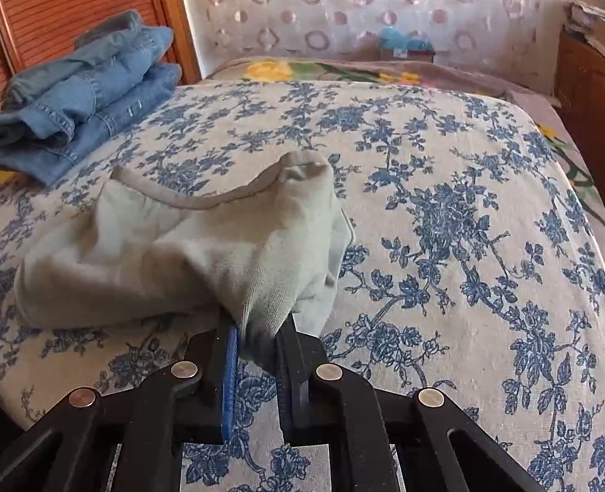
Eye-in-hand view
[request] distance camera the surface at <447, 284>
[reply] roughly 18.5 cm
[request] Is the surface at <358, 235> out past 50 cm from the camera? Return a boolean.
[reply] false
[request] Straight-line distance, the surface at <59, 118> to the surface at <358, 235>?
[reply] roughly 31.7 cm
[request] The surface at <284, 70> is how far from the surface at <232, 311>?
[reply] roughly 133.0 cm
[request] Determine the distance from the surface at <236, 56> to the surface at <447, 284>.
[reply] roughly 234.0 cm
